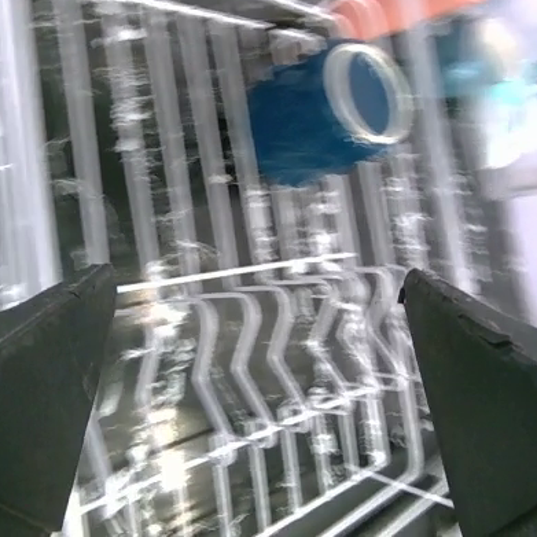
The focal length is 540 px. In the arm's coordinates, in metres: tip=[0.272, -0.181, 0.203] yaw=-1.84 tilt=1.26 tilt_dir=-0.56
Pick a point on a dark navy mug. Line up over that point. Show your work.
Dark navy mug: at (328, 111)
Where the gripper would land: (21, 320)
Offset right in the picture: about 0.136 m
Offset up in the picture: about 0.134 m
Picture right, in the arm's axes = (cos(yaw), sin(yaw)) = (cos(-1.84), sin(-1.84)) = (-0.266, -0.964)
Picture up, in the arm's axes = (-sin(yaw), cos(yaw)) = (0.964, -0.266)
Move = offset right * picture right + offset up * picture up = 0.136 * (-0.266, -0.964) + 0.134 * (0.964, -0.266) = (0.093, -0.167) m
Goal = tip + move = (0.272, -0.181) + (0.093, -0.167) = (0.365, -0.348) m
Distance to move = sqrt(0.093^2 + (-0.167)^2) = 0.191 m
Lined up already (within 0.02 m)? 0.191 >= 0.02, so no
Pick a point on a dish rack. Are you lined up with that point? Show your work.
Dish rack: at (103, 46)
Where the gripper would land: (21, 320)
Offset right in the picture: about 0.027 m
Offset up in the picture: about 0.180 m
Picture right, in the arm's axes = (cos(yaw), sin(yaw)) = (cos(-1.84), sin(-1.84)) = (-0.266, -0.964)
Picture up, in the arm's axes = (-sin(yaw), cos(yaw)) = (0.964, -0.266)
Move = offset right * picture right + offset up * picture up = 0.027 * (-0.266, -0.964) + 0.180 * (0.964, -0.266) = (0.166, -0.074) m
Goal = tip + move = (0.272, -0.181) + (0.166, -0.074) = (0.438, -0.255) m
Distance to move = sqrt(0.166^2 + (-0.074)^2) = 0.182 m
Lined up (within 0.02 m)? 0.182 >= 0.02, so no
